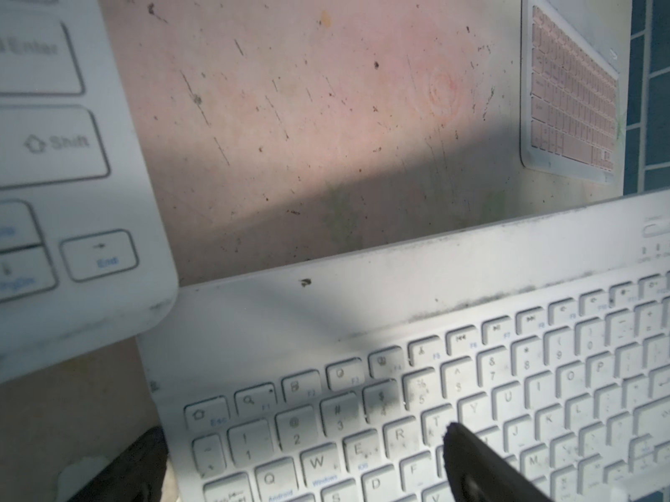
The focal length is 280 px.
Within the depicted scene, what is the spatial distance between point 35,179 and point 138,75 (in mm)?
44

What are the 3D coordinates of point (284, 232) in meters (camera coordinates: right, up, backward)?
(-0.021, 0.007, -0.115)

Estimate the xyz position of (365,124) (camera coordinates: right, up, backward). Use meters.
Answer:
(0.014, 0.057, -0.142)

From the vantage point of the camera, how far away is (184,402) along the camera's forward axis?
0.080 m

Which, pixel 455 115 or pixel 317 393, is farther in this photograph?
pixel 455 115

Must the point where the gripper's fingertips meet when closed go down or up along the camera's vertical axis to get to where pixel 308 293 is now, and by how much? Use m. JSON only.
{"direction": "up", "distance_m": 0.042}

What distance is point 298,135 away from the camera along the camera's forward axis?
11.9 cm

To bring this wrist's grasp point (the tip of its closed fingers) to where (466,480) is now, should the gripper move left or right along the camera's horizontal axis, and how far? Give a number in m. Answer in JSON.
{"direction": "right", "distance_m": 0.047}

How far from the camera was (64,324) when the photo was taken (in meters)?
0.059

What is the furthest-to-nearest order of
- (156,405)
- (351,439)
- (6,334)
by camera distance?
(351,439) > (156,405) > (6,334)

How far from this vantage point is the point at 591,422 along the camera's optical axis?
145mm

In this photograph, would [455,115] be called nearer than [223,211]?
No

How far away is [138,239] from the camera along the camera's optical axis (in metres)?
0.070

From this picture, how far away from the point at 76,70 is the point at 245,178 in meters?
0.052

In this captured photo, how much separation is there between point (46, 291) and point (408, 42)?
0.183 meters

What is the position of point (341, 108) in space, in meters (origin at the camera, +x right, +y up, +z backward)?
(0.002, 0.060, -0.132)

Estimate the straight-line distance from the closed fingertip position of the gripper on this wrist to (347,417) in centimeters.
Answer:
1.5

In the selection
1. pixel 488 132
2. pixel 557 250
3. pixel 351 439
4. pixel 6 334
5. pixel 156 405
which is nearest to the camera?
pixel 6 334

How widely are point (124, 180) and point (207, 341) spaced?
4.8 cm

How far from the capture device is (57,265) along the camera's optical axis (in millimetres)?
59

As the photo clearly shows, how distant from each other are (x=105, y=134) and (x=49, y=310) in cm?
4.2

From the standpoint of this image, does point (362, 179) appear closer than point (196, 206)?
No

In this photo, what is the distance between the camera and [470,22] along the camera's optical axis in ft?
0.639

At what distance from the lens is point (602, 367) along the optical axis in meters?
0.146

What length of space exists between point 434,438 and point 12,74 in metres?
0.161

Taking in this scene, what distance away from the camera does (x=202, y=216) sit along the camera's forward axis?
0.312 feet

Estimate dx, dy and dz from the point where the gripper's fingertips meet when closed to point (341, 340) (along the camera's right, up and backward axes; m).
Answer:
(0.012, 0.026, -0.004)
